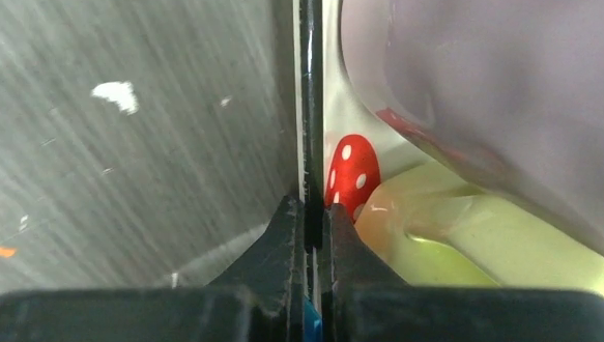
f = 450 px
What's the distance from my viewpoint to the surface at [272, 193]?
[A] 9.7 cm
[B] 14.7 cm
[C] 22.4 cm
B
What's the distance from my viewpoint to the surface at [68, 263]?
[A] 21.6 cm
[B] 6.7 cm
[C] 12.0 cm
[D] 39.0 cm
C
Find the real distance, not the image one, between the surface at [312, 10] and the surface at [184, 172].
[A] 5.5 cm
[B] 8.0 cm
A
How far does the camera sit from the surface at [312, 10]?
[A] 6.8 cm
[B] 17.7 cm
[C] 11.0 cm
C
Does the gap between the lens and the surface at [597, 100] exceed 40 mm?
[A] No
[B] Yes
B
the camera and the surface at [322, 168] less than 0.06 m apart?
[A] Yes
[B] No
B
